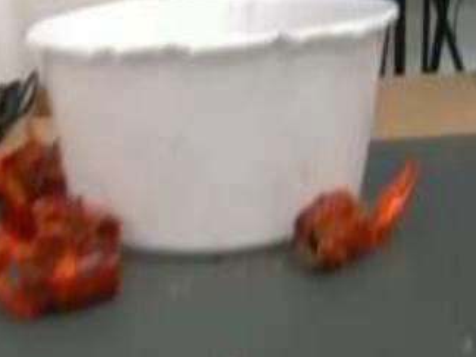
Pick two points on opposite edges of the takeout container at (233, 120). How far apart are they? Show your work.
Real size ≈ 17.7 cm
Edge pixels: (57, 134), (374, 110)
Size in pixels = √((374 - 57)² + (134 - 110)²) = 318 px
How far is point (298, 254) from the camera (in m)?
0.37
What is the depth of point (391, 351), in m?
0.30
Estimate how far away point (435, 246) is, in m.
0.39
